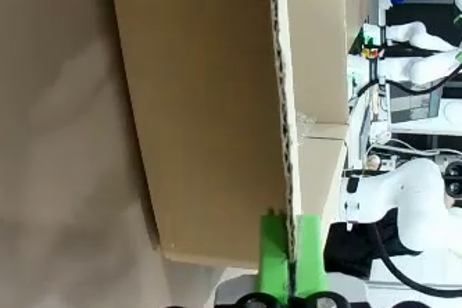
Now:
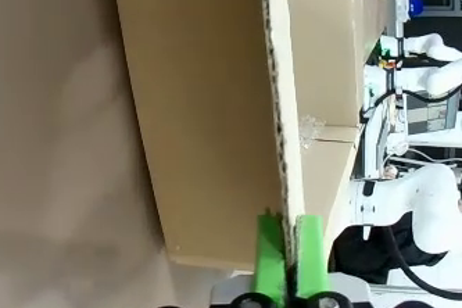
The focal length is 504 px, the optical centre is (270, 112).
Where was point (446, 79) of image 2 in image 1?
[430, 70]
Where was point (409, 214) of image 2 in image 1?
[395, 211]
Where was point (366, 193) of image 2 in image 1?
[350, 190]
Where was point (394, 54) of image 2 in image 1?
[377, 43]
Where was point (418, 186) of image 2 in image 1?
[403, 183]
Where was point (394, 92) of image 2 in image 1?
[377, 81]
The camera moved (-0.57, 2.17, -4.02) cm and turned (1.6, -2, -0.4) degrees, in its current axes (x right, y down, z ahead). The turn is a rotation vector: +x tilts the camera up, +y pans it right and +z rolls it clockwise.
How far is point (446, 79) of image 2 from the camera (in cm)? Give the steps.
In image 1: (430, 70)
Lens distortion: too large to triangulate
Estimated depth ≈ 218.8 cm
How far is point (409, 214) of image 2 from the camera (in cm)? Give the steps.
In image 1: (395, 211)
Lens distortion: too large to triangulate
Estimated depth ≈ 123.9 cm
